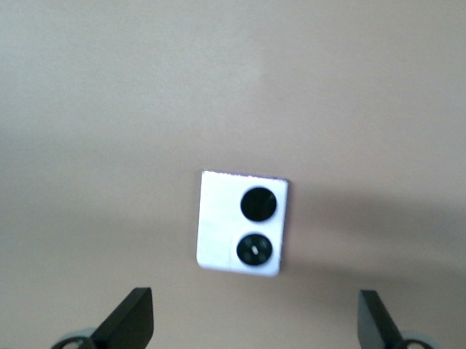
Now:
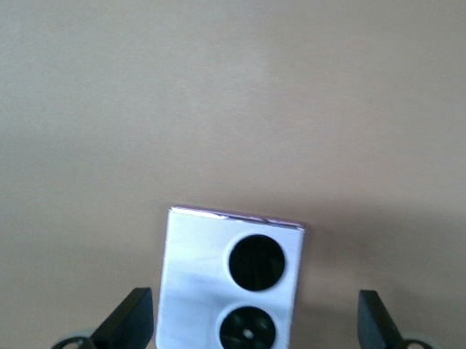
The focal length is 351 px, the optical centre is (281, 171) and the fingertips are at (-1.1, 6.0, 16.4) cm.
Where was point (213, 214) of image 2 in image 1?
[230, 174]
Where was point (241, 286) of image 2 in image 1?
[249, 219]
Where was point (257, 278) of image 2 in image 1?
[258, 214]
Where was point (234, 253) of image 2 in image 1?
[244, 198]
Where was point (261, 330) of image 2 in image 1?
[263, 247]
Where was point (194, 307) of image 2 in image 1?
[220, 234]
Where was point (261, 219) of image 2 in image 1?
[261, 177]
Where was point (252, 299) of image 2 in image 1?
[256, 227]
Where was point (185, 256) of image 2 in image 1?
[214, 201]
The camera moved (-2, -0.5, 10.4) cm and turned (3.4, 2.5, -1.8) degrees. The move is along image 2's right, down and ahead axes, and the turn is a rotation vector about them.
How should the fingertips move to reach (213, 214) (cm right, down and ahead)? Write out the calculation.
In image 1: (230, 174)
Lens distortion: small, but the shift is too small to rely on once the turn is undone
Estimated depth ≈ 19.0 cm
Right of the camera = (x − centre x) × depth ÷ focal length = (213 − 281) × 19.0 ÷ 351 = -3.7 cm
Down from the camera = (y − centre y) × depth ÷ focal length = (214 − 171) × 19.0 ÷ 351 = 2.3 cm
Offset = (right, down, depth) − fingertips = (-3.7, 2.3, 19.0) − (-1.1, 6.0, 16.4) = (-2.6, -3.7, 2.6) cm
Between the fingers? no
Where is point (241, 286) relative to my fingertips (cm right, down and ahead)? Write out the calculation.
In image 1: (249, 219)
Lens distortion: small
Without the rotation = (249, 219) rotated by (-3.4, -2.5, 1.8) degrees = (231, 239)
Parallax in y = 239 − 286 = -47 px
Pixels from centre = 239 − 171 = 68 px
Depth = (focal length × move down − pixels from centre × move ahead) ÷ parallax = (351 × (-0.5) − 68 × 10.4) ÷ (-47) = (-175.5 − 707.2) ÷ (-47) = -882.7 ÷ (-47) = 18.8 cm
Right of the camera = (x − centre x) × depth ÷ focal length = (241 − 281) × 18.8 ÷ 351 = -2.1 cm
Down from the camera = (y − centre y) × depth ÷ focal length = (286 − 171) × 18.8 ÷ 351 = 6.2 cm
Offset = (right, down, depth) − fingertips = (-2.1, 6.2, 18.8) − (-1.1, 6.0, 16.4) = (-1.0, 0.2, 2.4) cm
Between the fingers? no
